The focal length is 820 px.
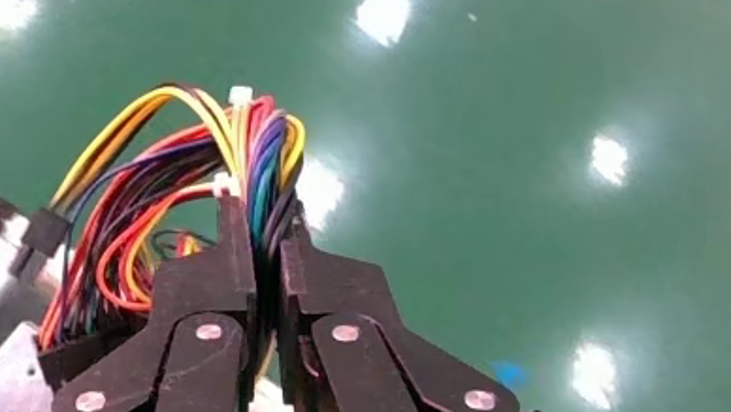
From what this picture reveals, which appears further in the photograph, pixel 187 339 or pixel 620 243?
pixel 620 243

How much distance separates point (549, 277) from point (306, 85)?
0.655 m

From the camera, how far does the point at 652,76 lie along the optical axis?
8.235 feet

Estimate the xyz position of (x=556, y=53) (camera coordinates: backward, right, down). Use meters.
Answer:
(-2.323, 0.490, -0.404)

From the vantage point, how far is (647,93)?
2.443 meters

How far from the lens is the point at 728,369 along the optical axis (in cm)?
195.6

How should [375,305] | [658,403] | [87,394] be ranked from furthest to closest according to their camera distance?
[658,403], [375,305], [87,394]

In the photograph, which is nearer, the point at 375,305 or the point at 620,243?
the point at 375,305

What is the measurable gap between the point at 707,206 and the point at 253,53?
1256 mm

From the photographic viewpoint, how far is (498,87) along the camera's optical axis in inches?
82.86

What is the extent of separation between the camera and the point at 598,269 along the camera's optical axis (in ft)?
6.316

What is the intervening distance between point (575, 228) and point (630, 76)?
68.5cm

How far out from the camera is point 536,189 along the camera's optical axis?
77.46 inches

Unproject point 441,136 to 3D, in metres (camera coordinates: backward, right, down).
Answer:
(-1.905, 0.159, -0.155)

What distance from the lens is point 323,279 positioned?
0.131 meters

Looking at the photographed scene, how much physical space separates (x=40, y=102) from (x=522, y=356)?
103.3cm

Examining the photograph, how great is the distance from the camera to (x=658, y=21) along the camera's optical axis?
270.7 centimetres

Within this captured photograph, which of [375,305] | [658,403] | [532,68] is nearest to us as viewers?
[375,305]

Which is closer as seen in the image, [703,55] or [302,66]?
[302,66]

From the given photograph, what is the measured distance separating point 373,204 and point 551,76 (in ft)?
2.600

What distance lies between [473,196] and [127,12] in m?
0.834

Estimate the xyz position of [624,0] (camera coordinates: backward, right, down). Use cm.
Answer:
(-268.0, 76.0, -61.9)

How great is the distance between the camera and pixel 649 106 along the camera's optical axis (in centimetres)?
240.8
